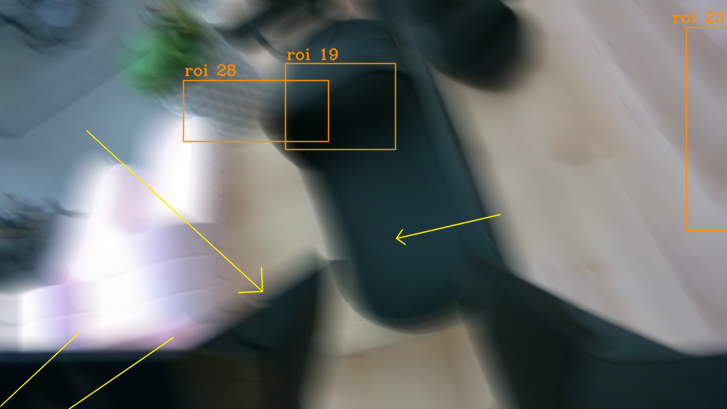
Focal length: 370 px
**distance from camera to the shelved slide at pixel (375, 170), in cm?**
~25.2 cm

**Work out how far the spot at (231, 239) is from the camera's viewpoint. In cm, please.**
~28.7 cm

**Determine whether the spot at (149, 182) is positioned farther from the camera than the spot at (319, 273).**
yes

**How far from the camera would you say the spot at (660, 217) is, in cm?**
~29.5 cm

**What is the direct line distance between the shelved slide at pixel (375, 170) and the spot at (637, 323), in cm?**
~23.1 cm

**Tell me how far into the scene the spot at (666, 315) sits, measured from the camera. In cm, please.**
~27.2 cm

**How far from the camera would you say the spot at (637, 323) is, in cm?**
~27.7 cm

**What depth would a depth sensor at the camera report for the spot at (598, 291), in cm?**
~29.5 cm

